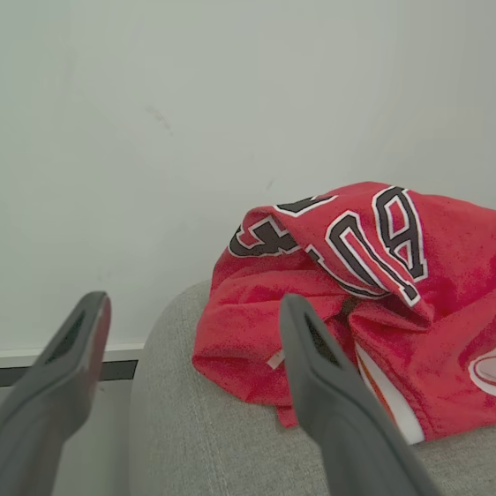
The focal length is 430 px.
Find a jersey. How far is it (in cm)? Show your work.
Position in the image: (481, 316)
Edge pixels: (429, 439), (459, 200)
Apparent span = √((459 − 429)² + (439 − 200)²) = 241 px
Real span ≈ 13.2 cm
Distance from the camera = focal length × real span / apparent span = 430 × 13.2 / 241 = 23.6 cm
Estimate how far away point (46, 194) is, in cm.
55.5
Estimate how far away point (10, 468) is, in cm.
6.5
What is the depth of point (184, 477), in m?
0.252
